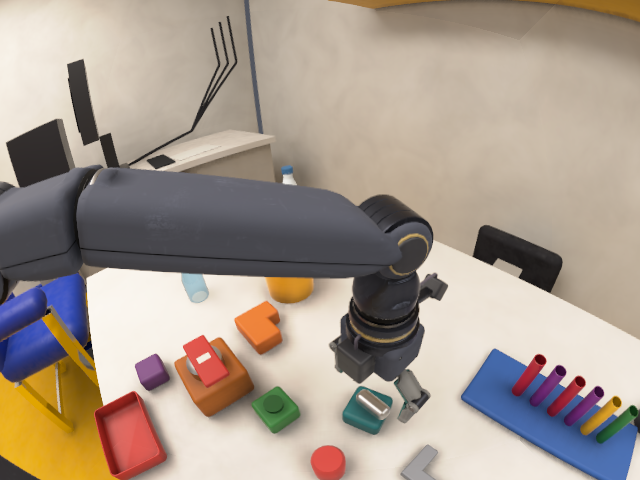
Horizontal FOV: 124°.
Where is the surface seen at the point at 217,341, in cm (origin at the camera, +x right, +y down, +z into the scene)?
(-17.4, 17.3, 46.2)

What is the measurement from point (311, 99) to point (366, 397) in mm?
2082

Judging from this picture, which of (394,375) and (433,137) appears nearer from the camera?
(394,375)

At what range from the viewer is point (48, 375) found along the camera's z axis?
3.744 feet

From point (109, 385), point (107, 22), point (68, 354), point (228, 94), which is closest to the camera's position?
point (109, 385)

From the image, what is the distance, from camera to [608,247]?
0.88 meters

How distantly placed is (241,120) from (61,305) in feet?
7.34

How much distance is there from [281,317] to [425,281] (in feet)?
1.21

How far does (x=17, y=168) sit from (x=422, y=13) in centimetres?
229.0

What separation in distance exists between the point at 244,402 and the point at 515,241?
4.000 feet

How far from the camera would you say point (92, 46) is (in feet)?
4.71

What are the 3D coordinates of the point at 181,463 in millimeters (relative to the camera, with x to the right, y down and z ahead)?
(-208, 335, 319)

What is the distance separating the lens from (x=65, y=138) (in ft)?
4.08

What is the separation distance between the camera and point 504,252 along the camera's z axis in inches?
45.14

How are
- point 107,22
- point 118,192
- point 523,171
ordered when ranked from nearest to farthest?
point 118,192 < point 523,171 < point 107,22

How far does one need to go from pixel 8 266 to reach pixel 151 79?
2538mm

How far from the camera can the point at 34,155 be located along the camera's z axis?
3.336 feet

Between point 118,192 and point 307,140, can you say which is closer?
point 118,192

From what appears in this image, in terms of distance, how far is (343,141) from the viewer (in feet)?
6.44

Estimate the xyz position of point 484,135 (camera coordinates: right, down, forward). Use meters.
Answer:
(0.789, -0.501, 1.205)

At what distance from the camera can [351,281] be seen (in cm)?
66.7

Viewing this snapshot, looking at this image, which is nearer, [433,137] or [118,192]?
[118,192]

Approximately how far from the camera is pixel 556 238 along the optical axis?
1091 mm
